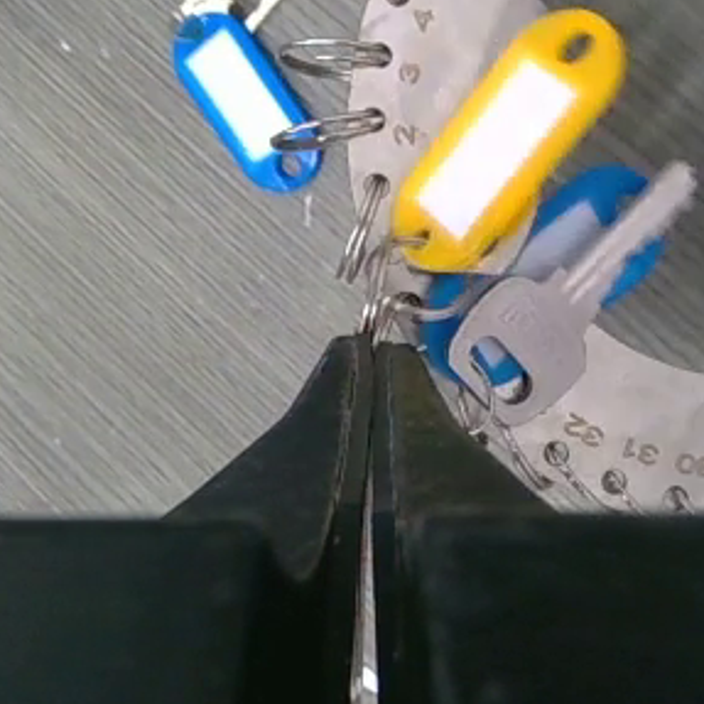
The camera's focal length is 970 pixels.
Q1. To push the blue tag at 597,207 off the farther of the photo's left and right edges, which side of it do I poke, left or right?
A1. right

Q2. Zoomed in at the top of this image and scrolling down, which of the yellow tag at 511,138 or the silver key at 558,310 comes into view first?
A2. the yellow tag

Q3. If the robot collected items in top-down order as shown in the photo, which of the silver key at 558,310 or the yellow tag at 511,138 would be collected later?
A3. the silver key

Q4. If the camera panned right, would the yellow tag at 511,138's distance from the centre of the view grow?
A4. no

